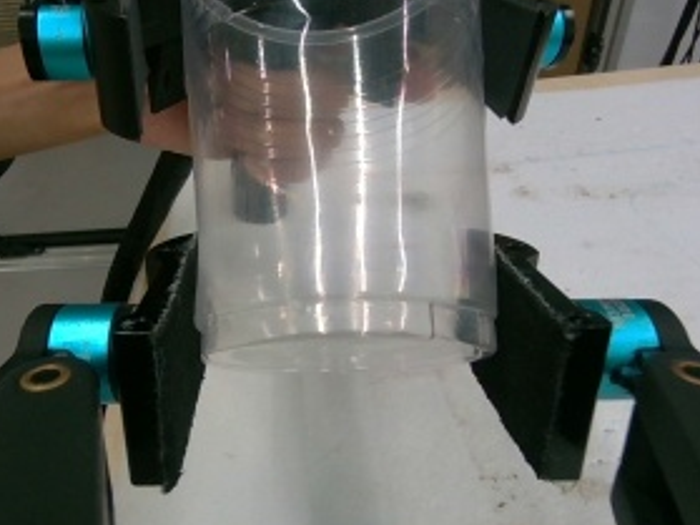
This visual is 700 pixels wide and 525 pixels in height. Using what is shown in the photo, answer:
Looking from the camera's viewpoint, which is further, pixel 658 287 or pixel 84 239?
pixel 84 239

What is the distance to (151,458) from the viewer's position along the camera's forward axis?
0.255 ft

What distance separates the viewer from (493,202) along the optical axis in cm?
37.8

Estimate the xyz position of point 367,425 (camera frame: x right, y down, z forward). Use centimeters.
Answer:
(0.6, 6.8, 23.2)

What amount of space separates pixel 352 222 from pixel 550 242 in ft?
0.934

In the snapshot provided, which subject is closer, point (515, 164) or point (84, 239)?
point (515, 164)

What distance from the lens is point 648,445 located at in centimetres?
7.5

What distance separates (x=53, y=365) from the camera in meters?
0.065

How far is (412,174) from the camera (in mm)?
82

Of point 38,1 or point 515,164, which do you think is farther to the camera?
point 515,164

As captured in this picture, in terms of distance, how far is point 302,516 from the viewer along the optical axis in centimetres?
19.9

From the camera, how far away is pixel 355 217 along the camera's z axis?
7.9 cm

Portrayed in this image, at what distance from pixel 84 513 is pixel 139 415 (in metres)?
0.029

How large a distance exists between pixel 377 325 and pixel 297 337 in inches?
0.44

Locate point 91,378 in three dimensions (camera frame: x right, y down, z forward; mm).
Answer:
(-32, 14, 64)

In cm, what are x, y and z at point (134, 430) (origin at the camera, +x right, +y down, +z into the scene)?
(-3.1, 2.4, 7.6)

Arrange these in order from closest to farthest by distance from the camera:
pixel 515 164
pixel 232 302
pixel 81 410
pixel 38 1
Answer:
pixel 81 410 → pixel 232 302 → pixel 38 1 → pixel 515 164

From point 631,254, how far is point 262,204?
29.8cm

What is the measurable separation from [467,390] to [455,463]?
0.037 metres

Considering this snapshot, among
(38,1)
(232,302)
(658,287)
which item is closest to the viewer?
(232,302)

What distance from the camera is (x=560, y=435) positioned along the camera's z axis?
84 millimetres

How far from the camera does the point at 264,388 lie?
24.7cm

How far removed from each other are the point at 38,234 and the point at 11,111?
61.96 inches
